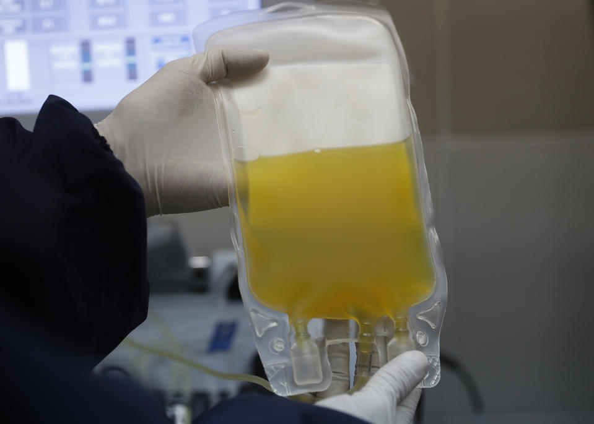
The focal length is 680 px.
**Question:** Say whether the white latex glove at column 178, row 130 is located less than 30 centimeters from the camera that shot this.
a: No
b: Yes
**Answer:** a

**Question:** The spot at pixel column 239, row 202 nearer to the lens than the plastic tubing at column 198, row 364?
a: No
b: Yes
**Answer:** b

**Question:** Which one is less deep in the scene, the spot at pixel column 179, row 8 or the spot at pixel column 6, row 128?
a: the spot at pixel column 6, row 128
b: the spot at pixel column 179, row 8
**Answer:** a

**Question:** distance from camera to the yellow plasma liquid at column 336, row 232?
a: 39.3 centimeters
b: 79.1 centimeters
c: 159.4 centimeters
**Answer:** a

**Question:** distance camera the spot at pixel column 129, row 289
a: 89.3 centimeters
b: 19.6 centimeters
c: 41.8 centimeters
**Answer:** c

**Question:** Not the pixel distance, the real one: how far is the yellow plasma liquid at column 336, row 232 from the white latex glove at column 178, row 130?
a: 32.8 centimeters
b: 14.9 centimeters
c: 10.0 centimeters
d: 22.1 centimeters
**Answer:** b

